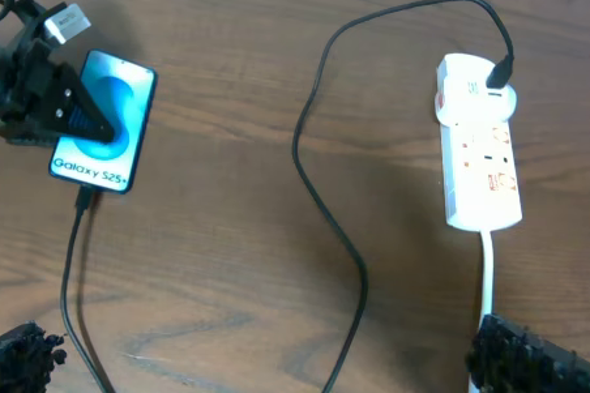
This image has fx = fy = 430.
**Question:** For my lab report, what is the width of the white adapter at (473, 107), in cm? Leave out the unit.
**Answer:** 6.8

